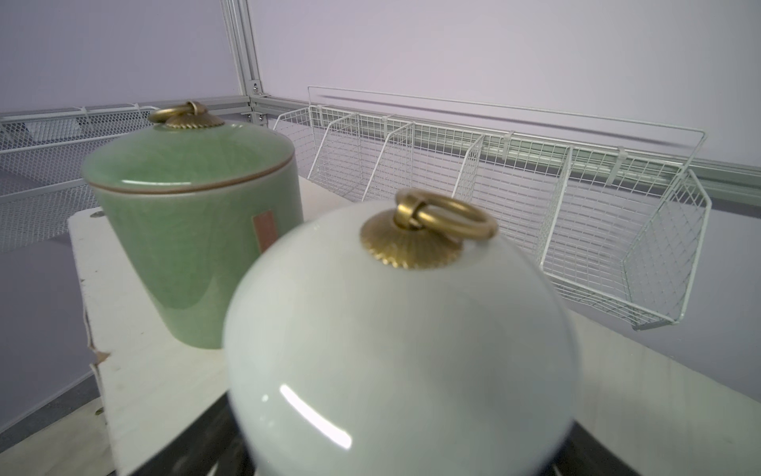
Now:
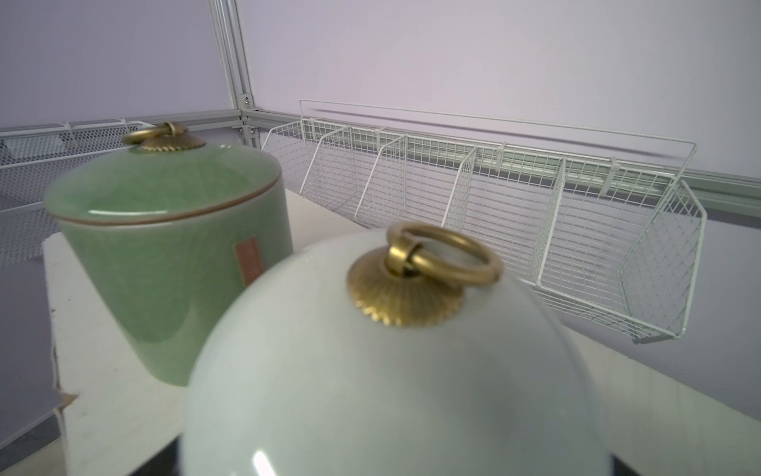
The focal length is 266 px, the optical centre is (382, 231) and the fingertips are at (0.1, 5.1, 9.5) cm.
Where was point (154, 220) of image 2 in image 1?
[182, 190]
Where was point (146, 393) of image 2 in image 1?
[172, 353]
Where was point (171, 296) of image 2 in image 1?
[196, 263]
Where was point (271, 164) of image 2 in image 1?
[285, 143]
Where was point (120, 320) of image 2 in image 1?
[148, 286]
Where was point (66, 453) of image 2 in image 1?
[103, 401]
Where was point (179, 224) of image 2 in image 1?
[204, 194]
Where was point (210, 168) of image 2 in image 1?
[230, 144]
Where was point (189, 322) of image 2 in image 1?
[212, 288]
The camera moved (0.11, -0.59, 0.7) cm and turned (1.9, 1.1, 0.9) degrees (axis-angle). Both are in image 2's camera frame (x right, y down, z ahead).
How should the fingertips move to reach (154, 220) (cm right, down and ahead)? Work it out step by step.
Match in image 1: (182, 190)
Lens distortion: small
Without the rotation = (182, 190) rotated by (-1.9, -1.1, -0.9) degrees = (174, 202)
Disparity in x = 174 − 154 = 20 px
Pixels from centre = 174 − 382 = -208 px
Depth = (focal length × move right − pixels from centre × move ahead) ÷ disparity = (266 × 0.11 − (-208) × 0.7) ÷ 20 = (29.26 − (-145.6)) ÷ 20 = 174.86 ÷ 20 = 8.7 cm
Right of the camera = (x − centre x) × depth ÷ focal length = (154 − 382) × 8.7 ÷ 266 = -7.5 cm
Down from the camera = (y − centre y) × depth ÷ focal length = (220 − 231) × 8.7 ÷ 266 = -0.4 cm
Offset = (right, down, depth) − fingertips = (-7.5, -0.4, 8.7) − (0.1, 5.1, 9.5) = (-7.6, -5.5, -0.8) cm
Between the fingers? no
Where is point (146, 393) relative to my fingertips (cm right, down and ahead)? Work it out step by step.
Match in image 1: (172, 353)
Lens distortion: small, but non-square pixels can throw off triangulation
Depth ≈ 11.8 cm
Right of the camera ≈ -10.5 cm
Down from the camera ≈ 6.7 cm
Offset = (right, down, depth) − fingertips = (-10.5, 6.7, 11.8) − (0.1, 5.1, 9.5) = (-10.6, 1.6, 2.3) cm
Between the fingers? no
